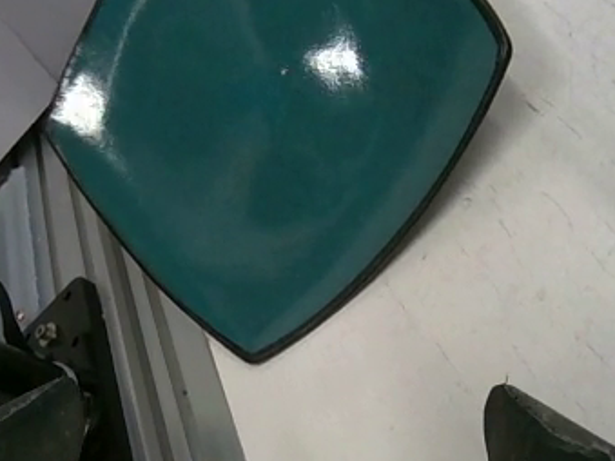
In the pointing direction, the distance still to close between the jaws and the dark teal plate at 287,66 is 18 cm.
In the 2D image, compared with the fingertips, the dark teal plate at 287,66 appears higher.
